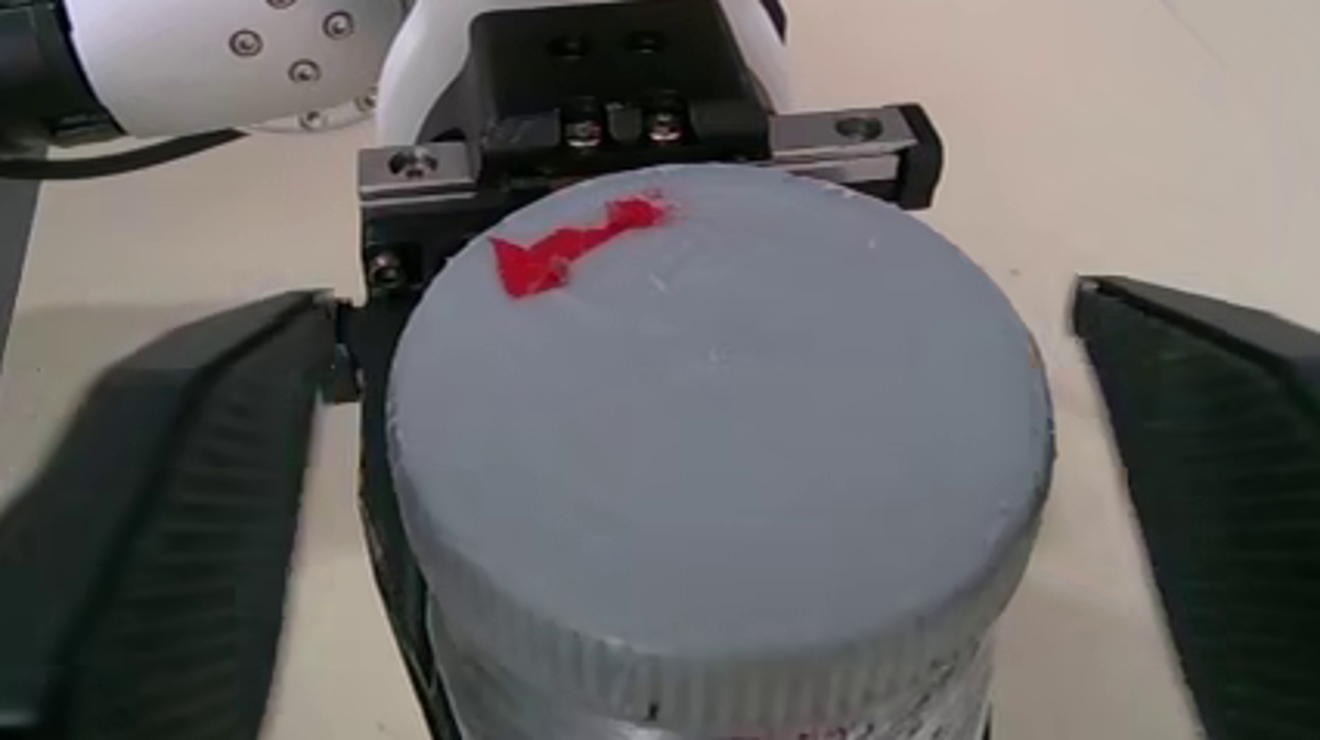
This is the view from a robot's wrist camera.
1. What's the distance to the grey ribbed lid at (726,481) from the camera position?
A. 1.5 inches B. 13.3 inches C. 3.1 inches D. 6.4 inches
C
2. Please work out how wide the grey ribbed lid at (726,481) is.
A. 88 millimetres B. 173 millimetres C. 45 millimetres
C
